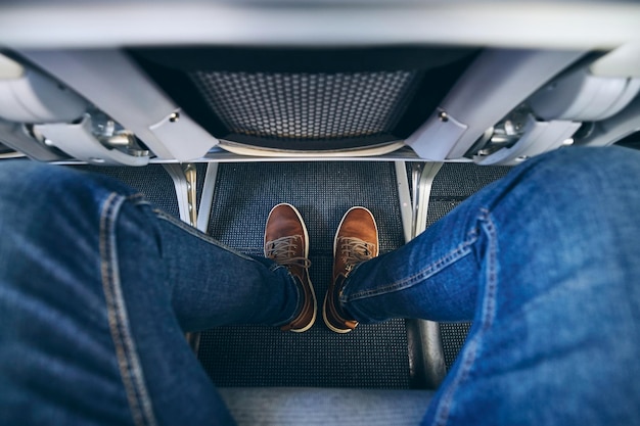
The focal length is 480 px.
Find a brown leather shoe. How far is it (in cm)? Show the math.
Location: (291, 257)
Edges: (279, 204), (308, 329)
Apparent size = sqrt((308 - 279)^2 + (329 - 204)^2) = 128 px
True size ≈ 28.5 cm
Depth = focal length * true size / apparent size = 480 * 28.5 / 128 = 106.9 cm
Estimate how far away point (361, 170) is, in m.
1.192
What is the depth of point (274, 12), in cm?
42.6
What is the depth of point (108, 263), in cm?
52.6
